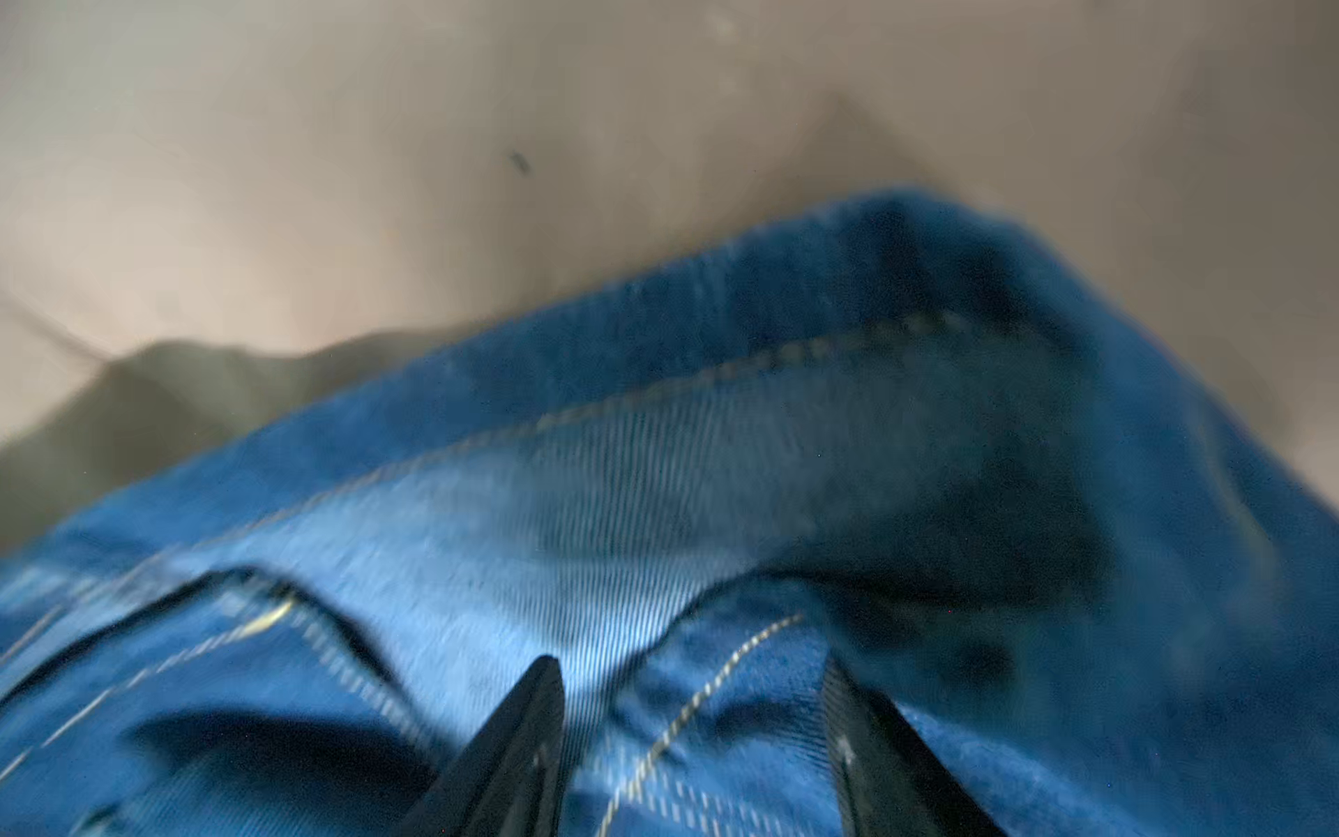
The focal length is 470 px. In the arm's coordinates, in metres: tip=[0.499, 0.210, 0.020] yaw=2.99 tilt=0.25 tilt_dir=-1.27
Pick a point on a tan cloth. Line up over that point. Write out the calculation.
Tan cloth: at (286, 178)
Going straight down, the gripper lands at: (682, 632)
Offset right in the image ≈ -0.093 m
Offset up in the image ≈ 0.095 m
Image right, in the arm's axes = (cos(yaw), sin(yaw)) = (cos(2.99), sin(2.99)) = (-0.989, 0.151)
Image up, in the arm's axes = (-sin(yaw), cos(yaw)) = (-0.151, -0.989)
Move = offset right · image right + offset up · image up = -0.093 · (-0.989, 0.151) + 0.095 · (-0.151, -0.989) = (0.078, -0.108) m
Target = tip + move = (0.499, 0.210) + (0.078, -0.108) = (0.577, 0.102) m
Length of the move = √(0.078² + (-0.108)²) = 0.133 m
Lined up already (within 0.02 m)? 0.133 ≥ 0.02, so no
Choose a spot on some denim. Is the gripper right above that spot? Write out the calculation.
Denim: at (518, 480)
Going straight down, the gripper lands at: (682, 632)
Offset right in the image ≈ -0.040 m
Offset up in the image ≈ 0.032 m
Image right, in the arm's axes = (cos(yaw), sin(yaw)) = (cos(2.99), sin(2.99)) = (-0.989, 0.151)
Image up, in the arm's axes = (-sin(yaw), cos(yaw)) = (-0.151, -0.989)
Move = offset right · image right + offset up · image up = -0.040 · (-0.989, 0.151) + 0.032 · (-0.151, -0.989) = (0.035, -0.038) m
Target = tip + move = (0.499, 0.210) + (0.035, -0.038) = (0.534, 0.172) m
Length of the move = √(0.035² + (-0.038)²) = 0.052 m
Lined up (within 0.02 m)? 0.052 ≥ 0.02, so no
